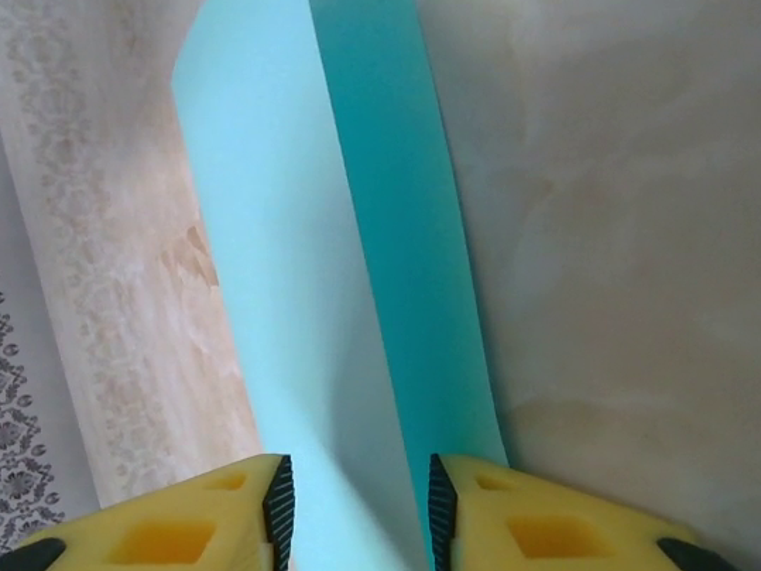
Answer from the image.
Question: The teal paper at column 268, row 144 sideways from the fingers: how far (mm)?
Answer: Around 19 millimetres left.

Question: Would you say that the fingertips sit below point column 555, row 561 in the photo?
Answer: No.

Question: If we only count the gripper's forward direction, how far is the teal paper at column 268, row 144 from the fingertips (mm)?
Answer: Roughly 47 millimetres ahead of the tips.

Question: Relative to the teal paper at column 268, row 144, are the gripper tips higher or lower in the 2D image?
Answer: The gripper tips are lower in the 2D image.

